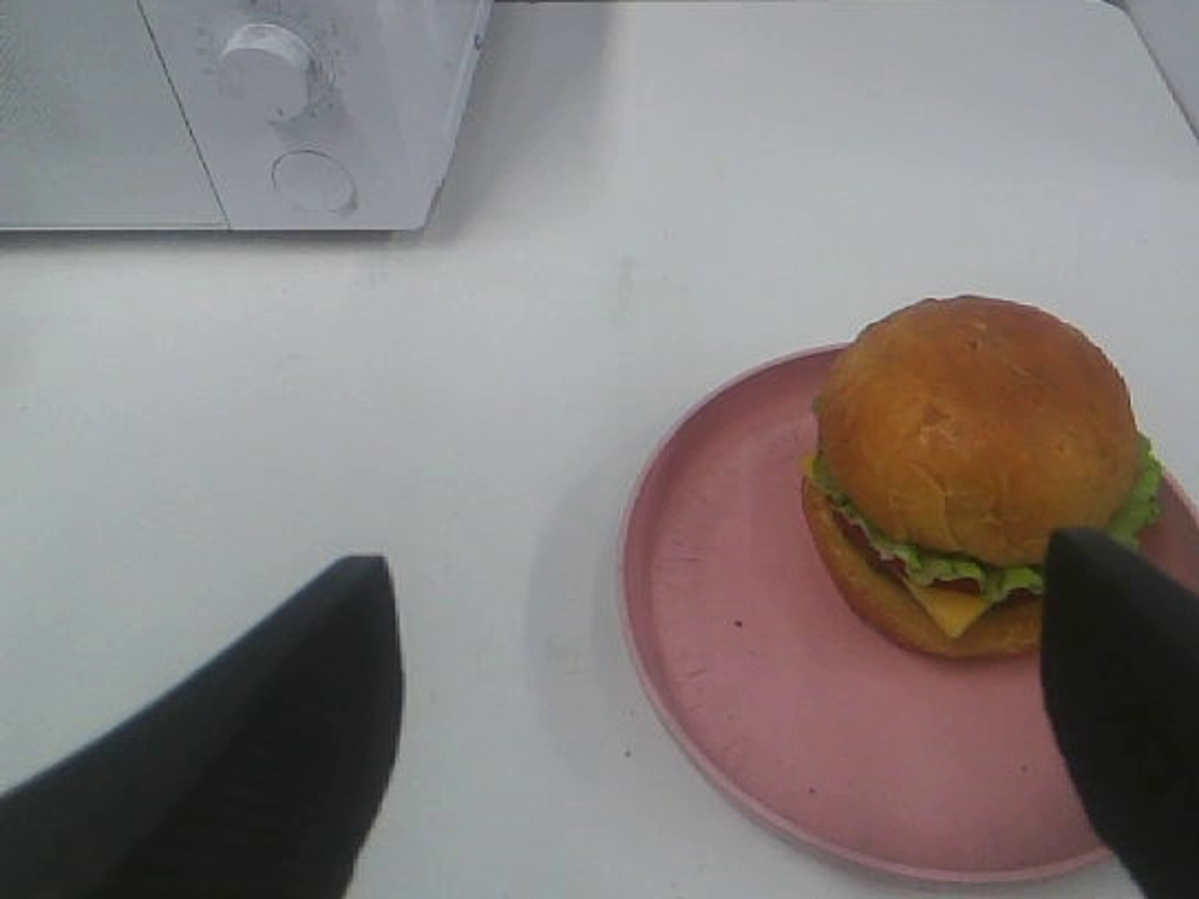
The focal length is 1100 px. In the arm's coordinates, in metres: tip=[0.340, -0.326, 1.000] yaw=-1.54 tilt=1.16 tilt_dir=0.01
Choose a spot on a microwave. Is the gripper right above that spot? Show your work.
Microwave: at (268, 18)
Going straight down, the gripper lands: below the picture
Offset right in the picture ≈ -0.164 m
Offset up in the picture ≈ 0.346 m
Picture right, in the arm's axes = (cos(yaw), sin(yaw)) = (cos(-1.54), sin(-1.54)) = (0.031, -1.000)
Picture up, in the arm's axes = (-sin(yaw), cos(yaw)) = (1.000, 0.031)
Move = offset right × picture right + offset up × picture up = -0.164 × (0.031, -1.000) + 0.346 × (1.000, 0.031) = (0.341, 0.175) m
Target = tip + move = (0.340, -0.326) + (0.341, 0.175) = (0.681, -0.151) m
Distance to move = √(0.341² + 0.175²) = 0.383 m
Lined up (within 0.02 m)? 0.383 ≥ 0.02, so no
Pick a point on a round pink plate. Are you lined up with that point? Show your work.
Round pink plate: at (729, 688)
Going straight down, the gripper lands: below the picture
Offset right in the picture ≈ 0.023 m
Offset up in the picture ≈ 0.126 m
Picture right, in the arm's axes = (cos(yaw), sin(yaw)) = (cos(-1.54), sin(-1.54)) = (0.031, -1.000)
Picture up, in the arm's axes = (-sin(yaw), cos(yaw)) = (1.000, 0.031)
Move = offset right × picture right + offset up × picture up = 0.023 × (0.031, -1.000) + 0.126 × (1.000, 0.031) = (0.127, -0.019) m
Target = tip + move = (0.340, -0.326) + (0.127, -0.019) = (0.467, -0.345) m
Distance to move = √(0.127² + (-0.019)²) = 0.128 m
Lined up (within 0.02 m)? 0.128 ≥ 0.02, so no
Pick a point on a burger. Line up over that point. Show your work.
Burger: at (972, 469)
Going straight down, the gripper lands: below the picture
Offset right in the picture ≈ 0.089 m
Offset up in the picture ≈ 0.151 m
Picture right, in the arm's axes = (cos(yaw), sin(yaw)) = (cos(-1.54), sin(-1.54)) = (0.031, -1.000)
Picture up, in the arm's axes = (-sin(yaw), cos(yaw)) = (1.000, 0.031)
Move = offset right × picture right + offset up × picture up = 0.089 × (0.031, -1.000) + 0.151 × (1.000, 0.031) = (0.154, -0.084) m
Target = tip + move = (0.340, -0.326) + (0.154, -0.084) = (0.494, -0.410) m
Distance to move = √(0.154² + (-0.084)²) = 0.175 m
Lined up already (within 0.02 m)? 0.175 ≥ 0.02, so no
